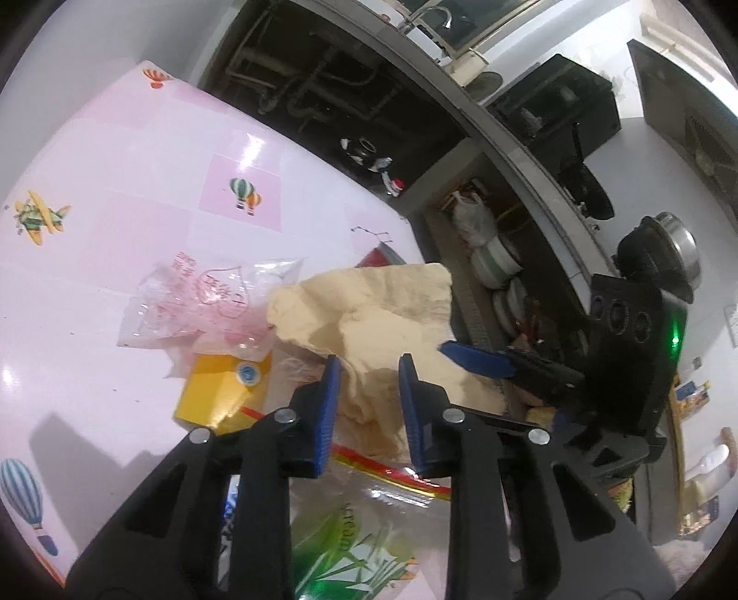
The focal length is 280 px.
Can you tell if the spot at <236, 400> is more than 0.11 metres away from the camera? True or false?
True
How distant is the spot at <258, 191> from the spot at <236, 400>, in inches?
9.3 inches
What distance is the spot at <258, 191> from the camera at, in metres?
0.291 metres
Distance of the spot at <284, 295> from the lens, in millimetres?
155 millimetres
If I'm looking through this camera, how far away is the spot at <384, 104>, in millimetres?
1139 millimetres
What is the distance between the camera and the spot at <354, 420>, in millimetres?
134 millimetres
